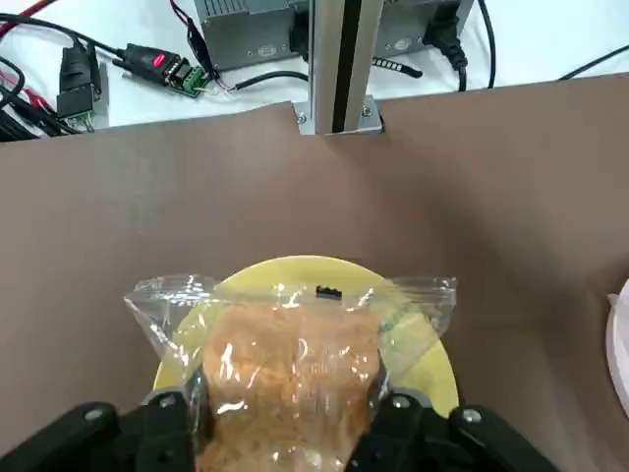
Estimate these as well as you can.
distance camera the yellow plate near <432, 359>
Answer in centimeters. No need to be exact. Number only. 24
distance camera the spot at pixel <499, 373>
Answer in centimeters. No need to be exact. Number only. 26
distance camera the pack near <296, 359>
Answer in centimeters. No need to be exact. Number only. 12
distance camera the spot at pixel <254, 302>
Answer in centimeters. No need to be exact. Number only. 14
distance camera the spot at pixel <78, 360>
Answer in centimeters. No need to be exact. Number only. 25
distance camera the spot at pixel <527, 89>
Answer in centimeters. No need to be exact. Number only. 36
